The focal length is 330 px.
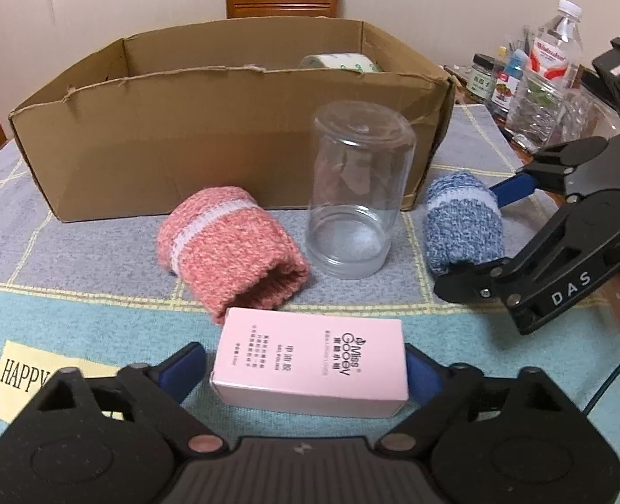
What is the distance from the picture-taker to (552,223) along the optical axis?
0.13 meters

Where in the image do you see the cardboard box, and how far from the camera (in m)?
(183, 149), 0.179 m

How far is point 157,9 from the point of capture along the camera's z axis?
85.6 centimetres

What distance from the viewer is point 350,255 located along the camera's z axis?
0.18 m

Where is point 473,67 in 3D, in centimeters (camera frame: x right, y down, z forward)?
(26.6, -30.5, 42.7)

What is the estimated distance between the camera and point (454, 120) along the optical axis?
1.203ft

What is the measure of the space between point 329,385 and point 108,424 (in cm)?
8.2

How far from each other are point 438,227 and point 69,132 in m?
0.23

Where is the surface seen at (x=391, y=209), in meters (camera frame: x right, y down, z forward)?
(0.042, -0.022, 0.163)

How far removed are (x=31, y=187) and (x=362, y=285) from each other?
338mm

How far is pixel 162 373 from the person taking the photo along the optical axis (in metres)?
0.10

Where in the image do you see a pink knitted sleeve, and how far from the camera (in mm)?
(227, 246), 160 mm

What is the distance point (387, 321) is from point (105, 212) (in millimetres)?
212

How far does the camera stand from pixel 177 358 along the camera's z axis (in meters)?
0.11

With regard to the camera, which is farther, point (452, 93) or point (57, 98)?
point (57, 98)

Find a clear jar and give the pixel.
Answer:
(357, 189)

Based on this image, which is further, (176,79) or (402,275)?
(402,275)

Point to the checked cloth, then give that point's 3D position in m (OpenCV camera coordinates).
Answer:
[86, 255], at (-0.159, 0.000, 0.195)

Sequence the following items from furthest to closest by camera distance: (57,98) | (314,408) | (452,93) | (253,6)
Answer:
(253,6) > (57,98) > (452,93) > (314,408)

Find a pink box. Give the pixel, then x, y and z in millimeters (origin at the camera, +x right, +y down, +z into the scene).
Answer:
(313,363), at (1, 43, 124)

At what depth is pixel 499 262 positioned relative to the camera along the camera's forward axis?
0.14 metres

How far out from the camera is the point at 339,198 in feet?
0.50
